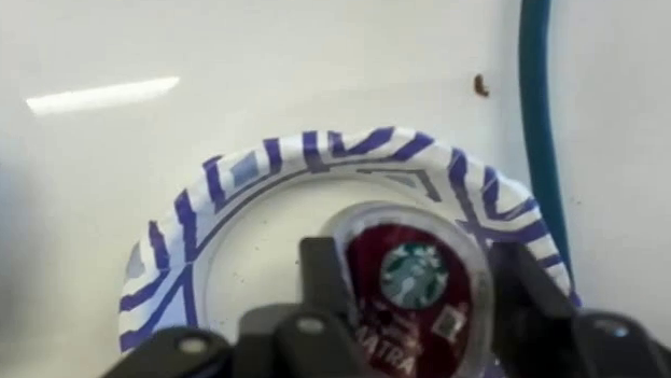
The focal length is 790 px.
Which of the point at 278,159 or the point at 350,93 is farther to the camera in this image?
the point at 350,93

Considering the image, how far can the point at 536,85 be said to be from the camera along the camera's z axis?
251mm

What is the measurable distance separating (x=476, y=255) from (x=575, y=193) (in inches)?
4.55

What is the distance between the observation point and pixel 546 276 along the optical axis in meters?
0.15

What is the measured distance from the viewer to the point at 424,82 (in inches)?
10.52

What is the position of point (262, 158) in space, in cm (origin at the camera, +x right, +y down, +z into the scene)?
(-2.2, -0.9, 23.7)

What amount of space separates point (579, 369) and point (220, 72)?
0.18m

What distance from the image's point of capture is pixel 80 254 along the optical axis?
0.29 metres

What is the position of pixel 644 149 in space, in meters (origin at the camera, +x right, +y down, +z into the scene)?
(0.103, -0.013, 0.275)

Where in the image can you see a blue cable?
[540,35]

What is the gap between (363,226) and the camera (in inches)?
6.82

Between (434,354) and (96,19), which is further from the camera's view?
(96,19)

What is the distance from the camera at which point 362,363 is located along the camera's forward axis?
4.56 inches

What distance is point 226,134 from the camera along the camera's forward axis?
273 mm

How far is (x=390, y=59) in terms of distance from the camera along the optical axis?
265 mm

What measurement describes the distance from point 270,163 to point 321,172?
0.106 feet

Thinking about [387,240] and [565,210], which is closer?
[387,240]

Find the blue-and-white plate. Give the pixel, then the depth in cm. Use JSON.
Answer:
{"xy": [175, 251], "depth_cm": 25.2}

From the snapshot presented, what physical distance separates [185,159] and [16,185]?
6.4cm
